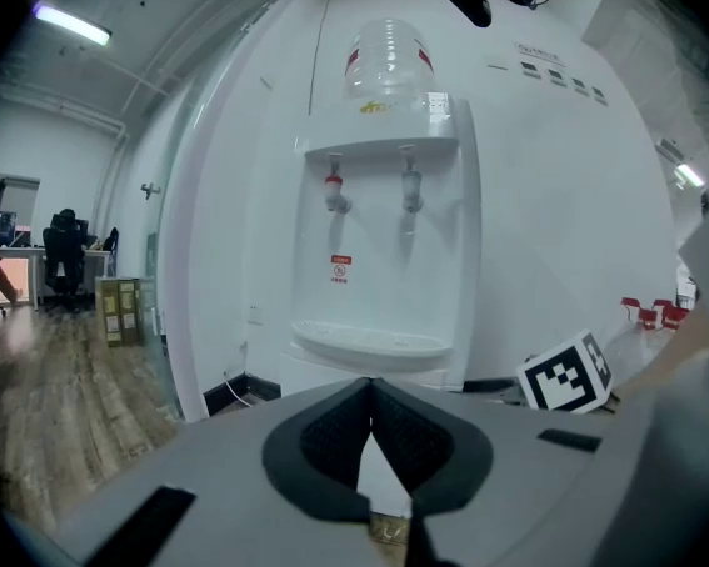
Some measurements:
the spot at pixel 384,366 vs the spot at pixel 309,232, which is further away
spot at pixel 309,232

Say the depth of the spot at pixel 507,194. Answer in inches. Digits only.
16.6

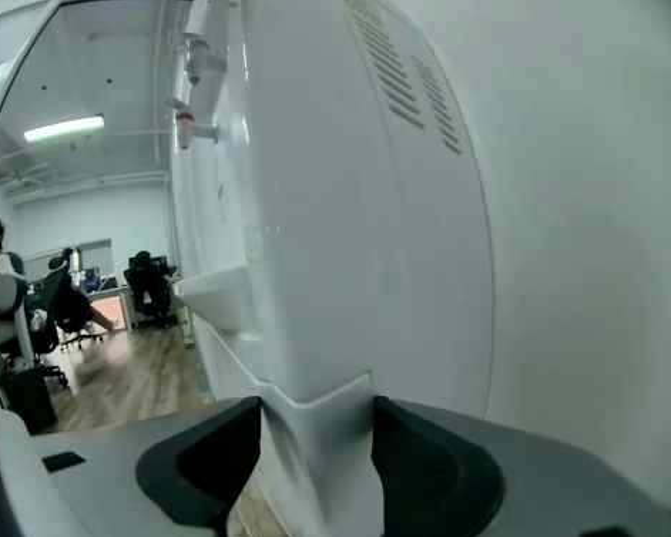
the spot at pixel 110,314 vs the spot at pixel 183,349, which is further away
spot at pixel 110,314

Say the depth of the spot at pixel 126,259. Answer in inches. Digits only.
111.1

